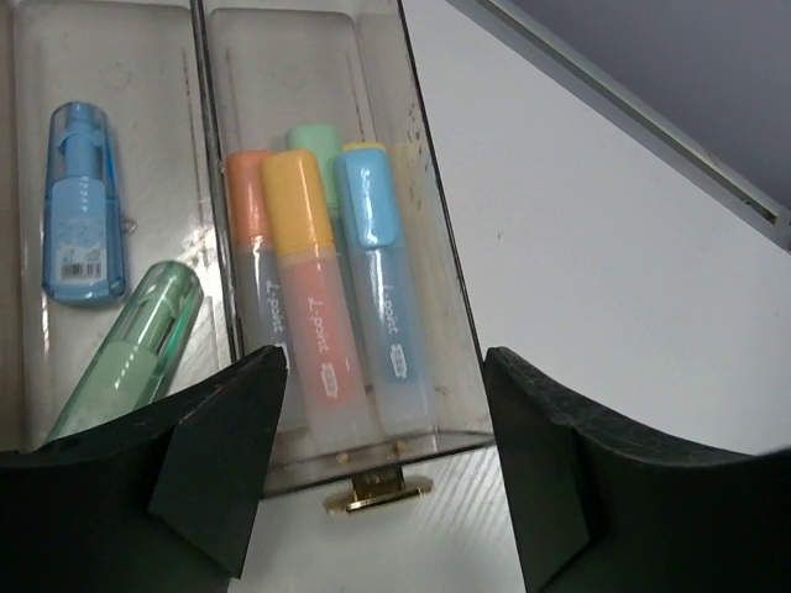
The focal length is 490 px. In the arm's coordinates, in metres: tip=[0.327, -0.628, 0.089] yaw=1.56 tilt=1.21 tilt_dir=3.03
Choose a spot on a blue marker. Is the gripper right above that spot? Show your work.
Blue marker: at (83, 272)
Going straight down, the gripper lands at: (361, 372)
Error right in the picture ≈ -0.102 m
Error up in the picture ≈ 0.035 m
Picture right, in the arm's axes = (cos(yaw), sin(yaw)) = (cos(1.56), sin(1.56)) = (0.011, 1.000)
Picture up, in the arm's axes = (-sin(yaw), cos(yaw)) = (-1.000, 0.011)
Move = error right × picture right + error up × picture up = -0.102 × (0.011, 1.000) + 0.035 × (-1.000, 0.011) = (-0.036, -0.102) m
New position = tip + move = (0.327, -0.628) + (-0.036, -0.102) = (0.291, -0.730) m
Distance to move = √((-0.036)² + (-0.102)²) = 0.108 m
Lined up (within 0.02 m)? 0.108 ≥ 0.02, so no
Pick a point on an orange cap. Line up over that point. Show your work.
Orange cap: at (289, 173)
Going straight down, the gripper lands at: (361, 372)
Error right in the picture ≈ -0.031 m
Error up in the picture ≈ 0.075 m
Picture right, in the arm's axes = (cos(yaw), sin(yaw)) = (cos(1.56), sin(1.56)) = (0.011, 1.000)
Picture up, in the arm's axes = (-sin(yaw), cos(yaw)) = (-1.000, 0.011)
Move = error right × picture right + error up × picture up = -0.031 × (0.011, 1.000) + 0.075 × (-1.000, 0.011) = (-0.075, -0.030) m
New position = tip + move = (0.327, -0.628) + (-0.075, -0.030) = (0.252, -0.658) m
Distance to move = √((-0.075)² + (-0.030)²) = 0.081 m
Lined up already (within 0.02 m)? 0.081 ≥ 0.02, so no
